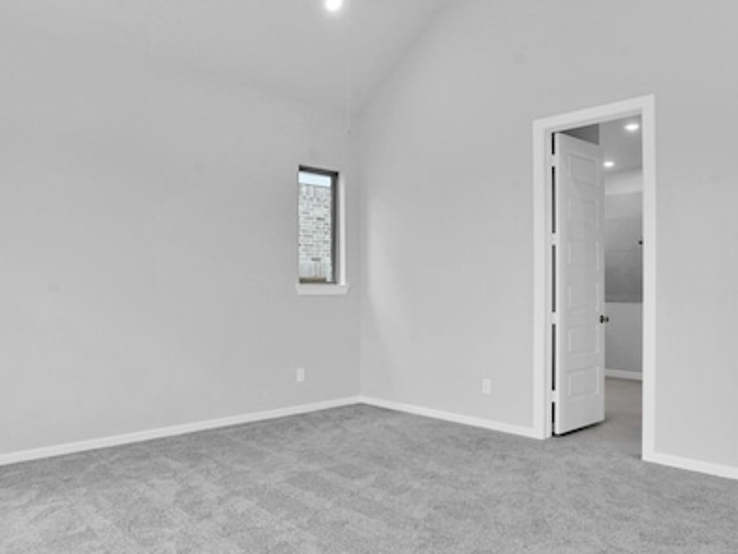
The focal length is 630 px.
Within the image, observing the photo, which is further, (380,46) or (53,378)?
(380,46)

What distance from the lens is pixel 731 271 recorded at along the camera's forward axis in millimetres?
3694

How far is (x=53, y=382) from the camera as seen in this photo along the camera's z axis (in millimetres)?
4246

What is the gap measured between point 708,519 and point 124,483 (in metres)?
3.14

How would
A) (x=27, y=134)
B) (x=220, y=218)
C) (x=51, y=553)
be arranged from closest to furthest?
(x=51, y=553), (x=27, y=134), (x=220, y=218)

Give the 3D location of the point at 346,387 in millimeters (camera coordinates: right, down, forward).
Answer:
(-215, 1066, 5996)

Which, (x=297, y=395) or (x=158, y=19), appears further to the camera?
(x=297, y=395)

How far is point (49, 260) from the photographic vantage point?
4.24m

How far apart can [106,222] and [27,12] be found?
141 centimetres

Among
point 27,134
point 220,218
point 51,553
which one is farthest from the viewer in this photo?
point 220,218

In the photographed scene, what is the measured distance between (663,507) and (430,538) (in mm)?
1283

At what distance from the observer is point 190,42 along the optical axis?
15.5 feet

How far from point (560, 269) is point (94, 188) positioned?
3.44 meters

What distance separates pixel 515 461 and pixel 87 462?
2.78m

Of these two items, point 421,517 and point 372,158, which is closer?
point 421,517

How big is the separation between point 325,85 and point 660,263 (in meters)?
3.24

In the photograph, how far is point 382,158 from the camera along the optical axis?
19.4ft

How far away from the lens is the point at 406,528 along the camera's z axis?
2910 mm

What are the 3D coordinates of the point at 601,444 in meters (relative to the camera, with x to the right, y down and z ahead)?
(1.68, 1.21, 4.48)

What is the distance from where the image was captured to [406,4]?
17.2ft

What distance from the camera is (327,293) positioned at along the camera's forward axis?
585 centimetres

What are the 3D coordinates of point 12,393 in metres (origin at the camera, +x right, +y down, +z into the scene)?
(-2.31, 0.75, 4.07)

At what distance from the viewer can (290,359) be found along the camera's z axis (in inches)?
219
